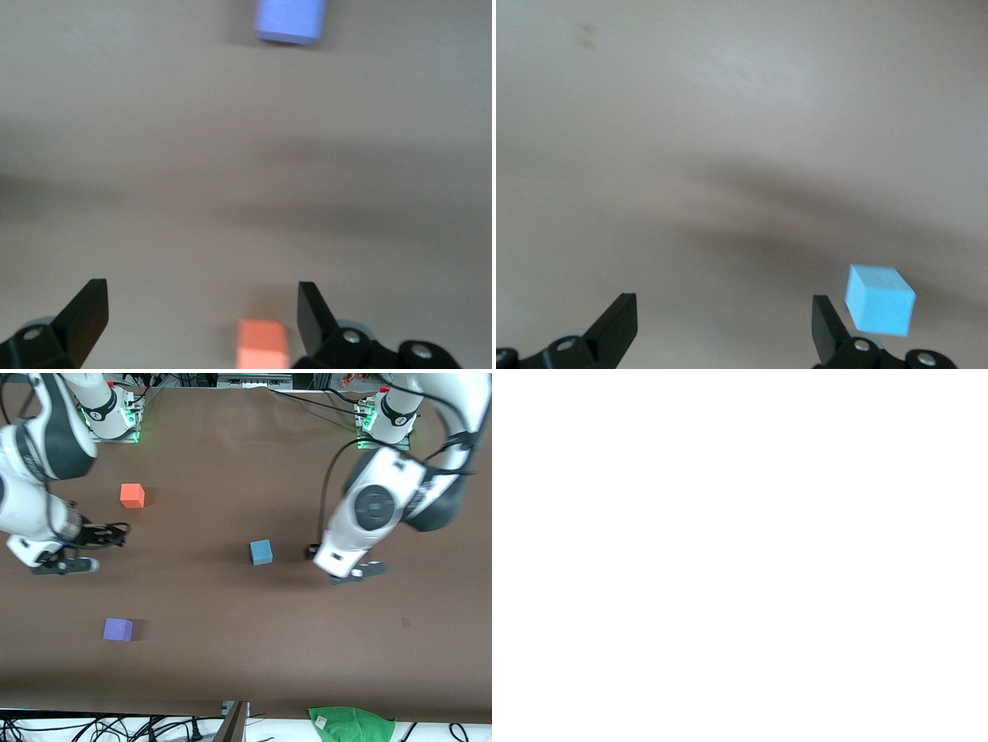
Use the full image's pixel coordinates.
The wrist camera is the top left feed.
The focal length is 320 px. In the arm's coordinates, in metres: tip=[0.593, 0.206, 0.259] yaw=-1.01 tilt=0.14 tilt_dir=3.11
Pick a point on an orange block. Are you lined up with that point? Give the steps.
Orange block: pixel (262, 345)
Where the gripper would land: (231, 170)
Offset right in the picture ≈ 0.043 m
Offset up in the picture ≈ -0.238 m
Picture right, in the arm's axes = (cos(yaw), sin(yaw)) = (cos(-1.01), sin(-1.01)) = (0.532, -0.847)
Picture up, in the arm's axes = (-sin(yaw), cos(yaw)) = (0.847, 0.532)
Move = offset right × picture right + offset up × picture up = 0.043 × (0.532, -0.847) + (-0.238) × (0.847, 0.532) = (-0.179, -0.163) m
Target = tip + move = (0.593, 0.206) + (-0.179, -0.163) = (0.414, 0.043) m
Distance to move = √((-0.179)² + (-0.163)²) = 0.242 m
Lined up (within 0.02 m)? 0.242 ≥ 0.02, so no
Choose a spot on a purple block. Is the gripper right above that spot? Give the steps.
Purple block: pixel (292, 3)
Where the gripper would land: (231, 170)
Offset right in the picture ≈ 0.062 m
Offset up in the picture ≈ 0.181 m
Picture right, in the arm's axes = (cos(yaw), sin(yaw)) = (cos(-1.01), sin(-1.01)) = (0.532, -0.847)
Picture up, in the arm's axes = (-sin(yaw), cos(yaw)) = (0.847, 0.532)
Move = offset right × picture right + offset up × picture up = 0.062 × (0.532, -0.847) + 0.181 × (0.847, 0.532) = (0.186, 0.044) m
Target = tip + move = (0.593, 0.206) + (0.186, 0.044) = (0.779, 0.250) m
Distance to move = √(0.186² + 0.044²) = 0.191 m
Lined up (within 0.02 m)? 0.191 ≥ 0.02, so no
